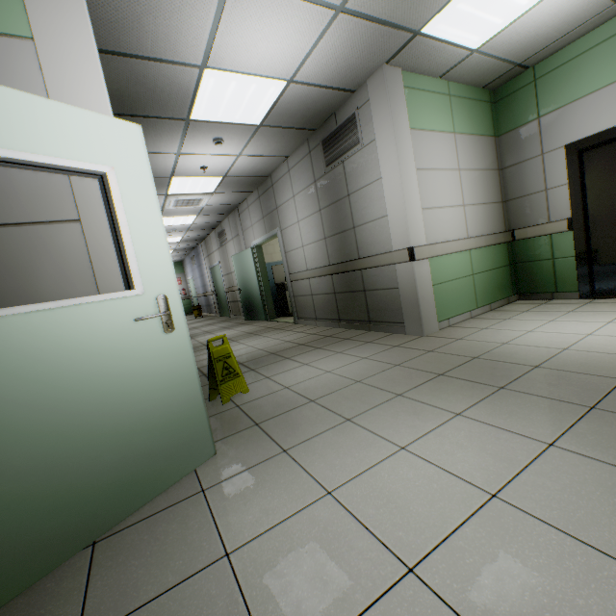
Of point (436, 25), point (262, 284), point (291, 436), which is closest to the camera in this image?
point (291, 436)

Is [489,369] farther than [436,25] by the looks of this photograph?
No

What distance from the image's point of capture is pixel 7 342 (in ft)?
4.06

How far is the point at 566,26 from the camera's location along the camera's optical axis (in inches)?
139

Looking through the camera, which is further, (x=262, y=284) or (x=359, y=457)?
(x=262, y=284)

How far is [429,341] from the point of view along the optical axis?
369 cm

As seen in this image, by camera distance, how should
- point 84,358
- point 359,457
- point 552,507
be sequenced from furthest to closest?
point 359,457 → point 84,358 → point 552,507

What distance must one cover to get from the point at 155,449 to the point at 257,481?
1.90 ft

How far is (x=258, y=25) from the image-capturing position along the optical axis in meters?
2.74

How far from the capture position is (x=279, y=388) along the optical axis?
9.98 feet

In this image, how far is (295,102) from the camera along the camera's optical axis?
4047 mm

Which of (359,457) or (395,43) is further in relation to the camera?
(395,43)

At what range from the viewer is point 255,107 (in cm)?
399

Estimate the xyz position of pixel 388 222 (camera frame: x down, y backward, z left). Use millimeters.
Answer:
(-1129, -4082, -1065)

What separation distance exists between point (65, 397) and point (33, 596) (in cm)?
76

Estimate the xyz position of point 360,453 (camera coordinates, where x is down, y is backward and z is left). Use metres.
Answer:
(0.82, -1.74, -0.30)

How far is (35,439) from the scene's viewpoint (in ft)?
4.19

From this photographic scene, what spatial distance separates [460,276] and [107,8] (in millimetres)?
4578

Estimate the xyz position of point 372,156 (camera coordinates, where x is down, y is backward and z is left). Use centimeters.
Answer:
(-201, -408, -85)

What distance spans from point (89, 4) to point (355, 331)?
4.49 metres

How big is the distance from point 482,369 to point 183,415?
7.66 ft

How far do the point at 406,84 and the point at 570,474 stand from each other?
170 inches

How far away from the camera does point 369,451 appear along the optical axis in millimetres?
1742
